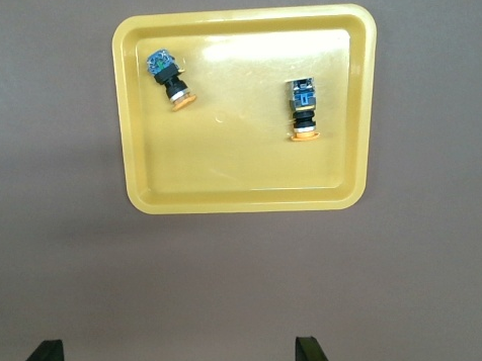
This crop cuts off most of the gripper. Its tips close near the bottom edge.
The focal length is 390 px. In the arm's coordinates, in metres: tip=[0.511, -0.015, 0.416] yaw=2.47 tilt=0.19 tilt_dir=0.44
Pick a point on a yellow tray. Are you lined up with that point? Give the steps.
Yellow tray: pixel (220, 155)
Where the gripper would land: (219, 163)
Error right in the picture ≈ 0.001 m
Error up in the picture ≈ 0.012 m
Picture right, in the arm's axes = (cos(yaw), sin(yaw)) = (cos(2.47), sin(2.47)) = (-0.783, 0.622)
Picture up, in the arm's axes = (-sin(yaw), cos(yaw)) = (-0.622, -0.783)
Move = error right × picture right + error up × picture up = 0.001 × (-0.783, 0.622) + 0.012 × (-0.622, -0.783) = (-0.008, -0.009) m
New position = tip + move = (0.511, -0.015) + (-0.008, -0.009) = (0.503, -0.024) m
Length of the move = √((-0.008)² + (-0.009)²) = 0.012 m
Lined up (within 0.02 m)? 0.012 < 0.02, so yes
